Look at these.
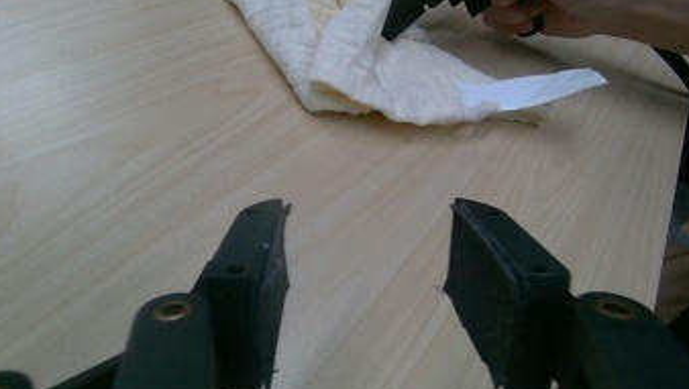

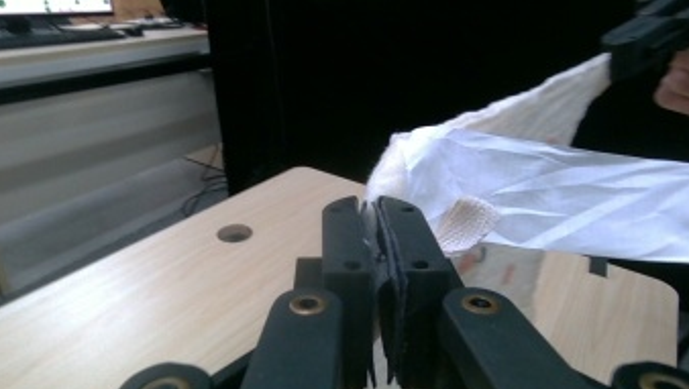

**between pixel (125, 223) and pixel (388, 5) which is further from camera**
pixel (125, 223)

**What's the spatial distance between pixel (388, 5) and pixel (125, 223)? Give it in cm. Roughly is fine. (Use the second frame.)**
135

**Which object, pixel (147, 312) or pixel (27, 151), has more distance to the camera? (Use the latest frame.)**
pixel (27, 151)

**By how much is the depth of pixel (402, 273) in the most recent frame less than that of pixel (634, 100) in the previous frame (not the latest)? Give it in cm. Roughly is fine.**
30

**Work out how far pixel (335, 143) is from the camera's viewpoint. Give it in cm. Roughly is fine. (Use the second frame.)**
157

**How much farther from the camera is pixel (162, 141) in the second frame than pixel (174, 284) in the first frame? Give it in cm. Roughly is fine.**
154

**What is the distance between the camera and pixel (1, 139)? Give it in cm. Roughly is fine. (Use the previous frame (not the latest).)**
20

